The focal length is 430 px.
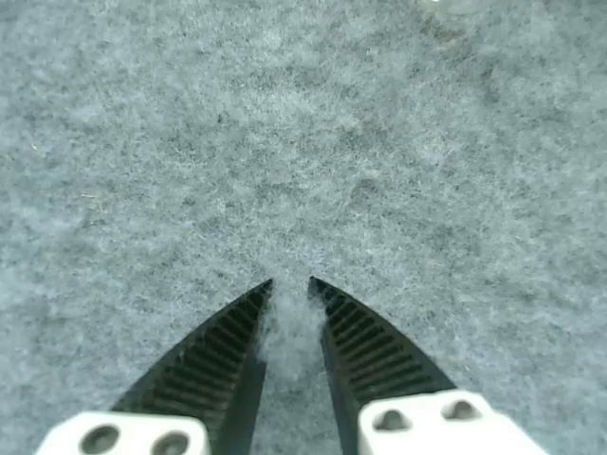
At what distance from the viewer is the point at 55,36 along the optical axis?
0.472 feet

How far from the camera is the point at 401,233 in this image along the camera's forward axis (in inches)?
5.32

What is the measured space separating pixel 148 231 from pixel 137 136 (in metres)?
0.031

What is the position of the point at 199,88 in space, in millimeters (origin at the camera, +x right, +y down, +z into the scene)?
(-34, -45, 141)

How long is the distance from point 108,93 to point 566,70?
149mm

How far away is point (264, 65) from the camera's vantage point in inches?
5.56

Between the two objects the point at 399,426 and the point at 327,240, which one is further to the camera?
the point at 327,240

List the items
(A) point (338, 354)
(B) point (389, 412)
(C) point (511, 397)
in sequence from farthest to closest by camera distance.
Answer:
(C) point (511, 397)
(A) point (338, 354)
(B) point (389, 412)

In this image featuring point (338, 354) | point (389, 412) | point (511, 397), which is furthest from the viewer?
point (511, 397)

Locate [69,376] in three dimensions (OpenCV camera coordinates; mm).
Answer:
(-73, 47, 134)

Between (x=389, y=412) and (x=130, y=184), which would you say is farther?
(x=130, y=184)

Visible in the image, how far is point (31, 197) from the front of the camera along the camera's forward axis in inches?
5.49

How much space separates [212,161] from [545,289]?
0.112 meters

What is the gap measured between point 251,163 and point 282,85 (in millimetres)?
28

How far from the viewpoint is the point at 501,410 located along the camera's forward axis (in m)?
0.129

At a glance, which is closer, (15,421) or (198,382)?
(198,382)

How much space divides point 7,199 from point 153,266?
0.053 metres

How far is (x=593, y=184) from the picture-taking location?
0.443 feet

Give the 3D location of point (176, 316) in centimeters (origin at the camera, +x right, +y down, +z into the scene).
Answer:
(-4.0, 2.8, 13.5)

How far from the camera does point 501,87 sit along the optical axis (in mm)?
139

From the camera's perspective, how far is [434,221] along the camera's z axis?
135 mm

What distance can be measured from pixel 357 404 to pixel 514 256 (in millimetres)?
80

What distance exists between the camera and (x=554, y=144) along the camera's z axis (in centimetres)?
13.6
